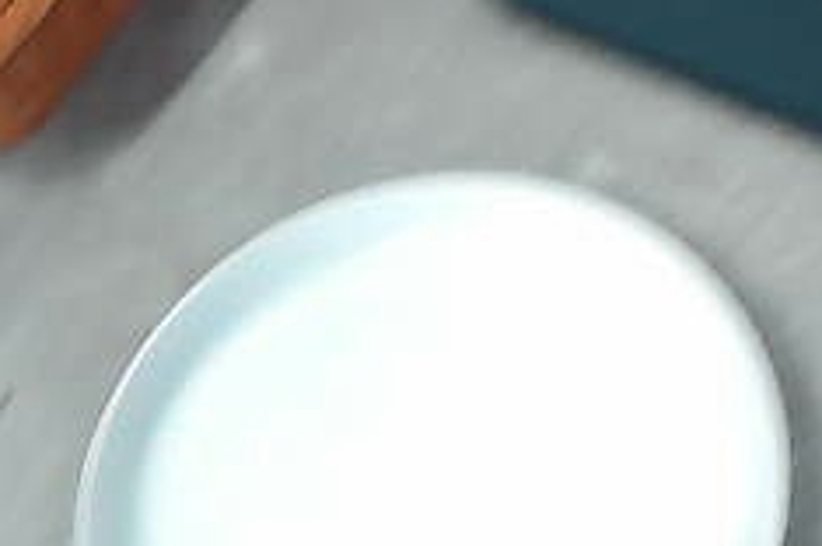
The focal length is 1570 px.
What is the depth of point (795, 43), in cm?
43.6
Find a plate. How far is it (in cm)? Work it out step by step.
Position in the image: (438, 484)
Endpoints: (78, 512), (785, 512)
Apparent size = 785 - 78 = 707 px
True size ≈ 18.6 cm
Depth = focal length · true size / apparent size = 1570 · 18.6 / 707 = 41.3 cm
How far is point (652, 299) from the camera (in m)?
0.411
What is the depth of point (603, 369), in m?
0.414
